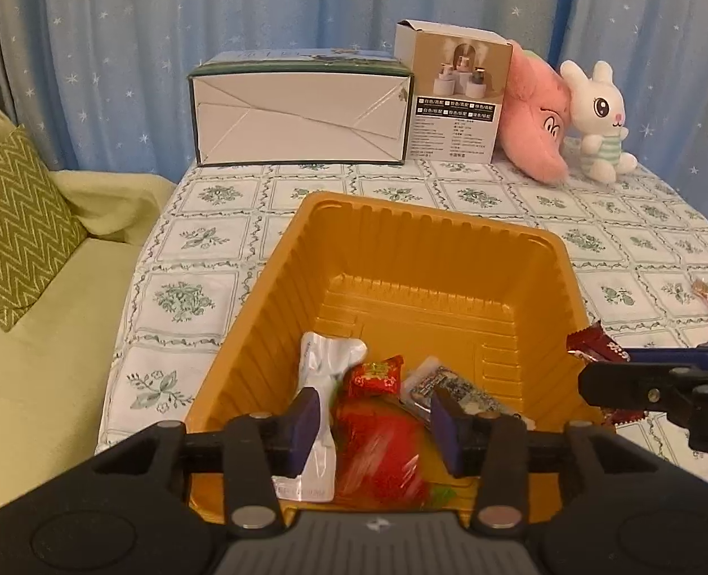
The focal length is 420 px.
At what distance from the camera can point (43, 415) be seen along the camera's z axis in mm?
573

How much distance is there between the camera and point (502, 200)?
485 mm

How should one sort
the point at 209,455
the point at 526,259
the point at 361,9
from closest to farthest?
the point at 209,455
the point at 526,259
the point at 361,9

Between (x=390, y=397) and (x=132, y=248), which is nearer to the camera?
(x=390, y=397)

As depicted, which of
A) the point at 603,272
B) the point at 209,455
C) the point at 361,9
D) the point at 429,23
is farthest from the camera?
the point at 361,9

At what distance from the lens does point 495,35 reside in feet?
1.601

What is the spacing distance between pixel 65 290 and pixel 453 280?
0.883 metres

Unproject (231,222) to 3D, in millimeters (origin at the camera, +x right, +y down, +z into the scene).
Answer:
(-126, -66, 415)

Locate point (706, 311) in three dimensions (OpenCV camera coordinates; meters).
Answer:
(0.399, 0.025, 0.353)

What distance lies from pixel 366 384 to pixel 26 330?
0.859 m

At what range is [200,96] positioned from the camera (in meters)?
0.453

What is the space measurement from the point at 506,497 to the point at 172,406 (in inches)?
9.68

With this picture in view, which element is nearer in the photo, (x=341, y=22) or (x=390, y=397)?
(x=390, y=397)

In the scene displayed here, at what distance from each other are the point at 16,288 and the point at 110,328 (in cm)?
29.5

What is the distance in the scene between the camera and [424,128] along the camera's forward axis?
533mm

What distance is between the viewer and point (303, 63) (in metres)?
0.473

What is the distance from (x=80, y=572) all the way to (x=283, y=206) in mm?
427

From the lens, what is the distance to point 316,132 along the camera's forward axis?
19.79 inches

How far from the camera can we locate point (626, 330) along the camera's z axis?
12.92 inches

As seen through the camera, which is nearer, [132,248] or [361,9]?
[361,9]

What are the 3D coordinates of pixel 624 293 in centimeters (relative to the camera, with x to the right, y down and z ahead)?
(27.5, 0.5, 36.6)

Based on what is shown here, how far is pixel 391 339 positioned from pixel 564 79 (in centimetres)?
49.8

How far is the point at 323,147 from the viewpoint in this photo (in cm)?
51.6
